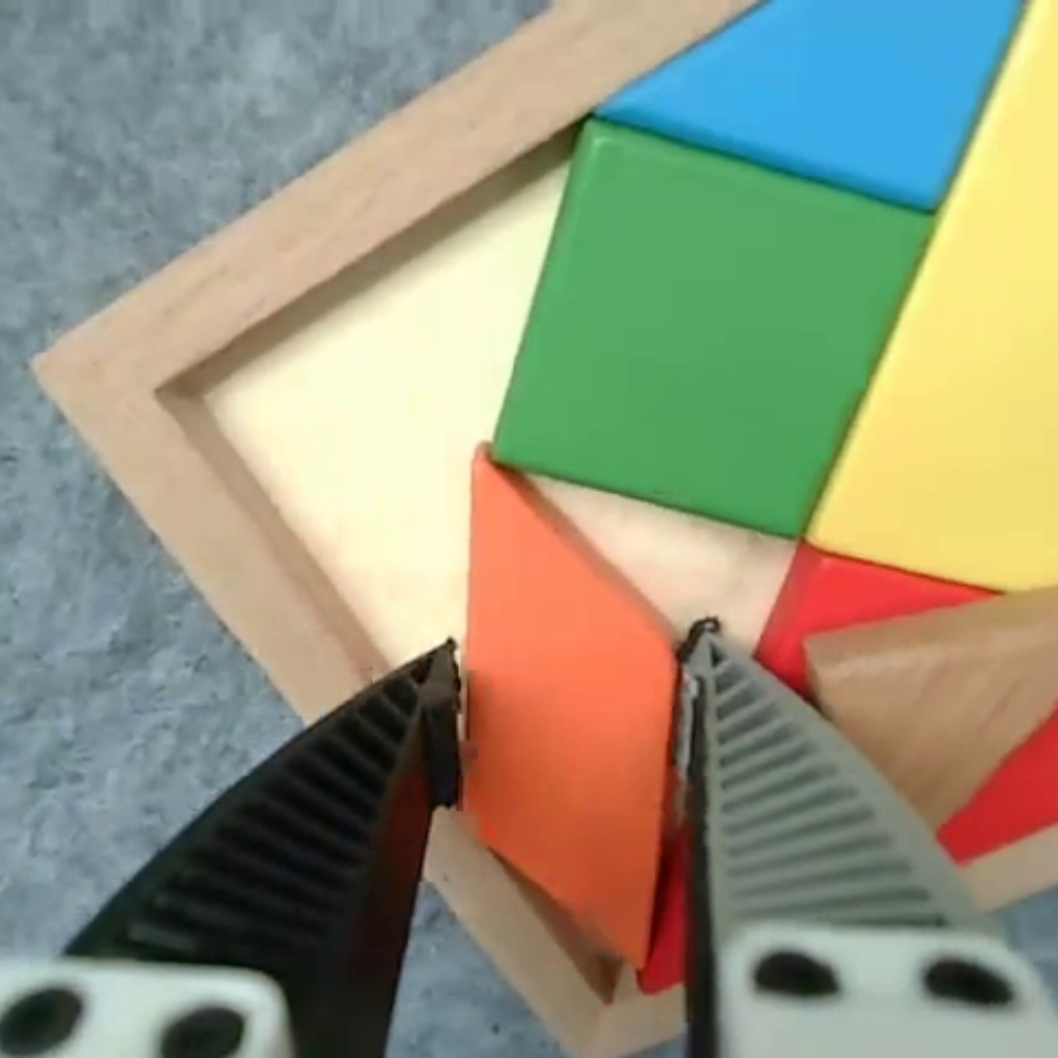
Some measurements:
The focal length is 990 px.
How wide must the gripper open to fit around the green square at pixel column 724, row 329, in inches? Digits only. 1.4
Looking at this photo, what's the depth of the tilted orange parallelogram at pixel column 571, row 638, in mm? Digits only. 118
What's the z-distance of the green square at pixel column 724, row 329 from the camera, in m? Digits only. 0.099
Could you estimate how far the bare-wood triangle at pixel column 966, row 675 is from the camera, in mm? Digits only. 107
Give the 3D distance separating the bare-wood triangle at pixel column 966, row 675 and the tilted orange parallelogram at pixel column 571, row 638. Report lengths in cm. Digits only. 4.3
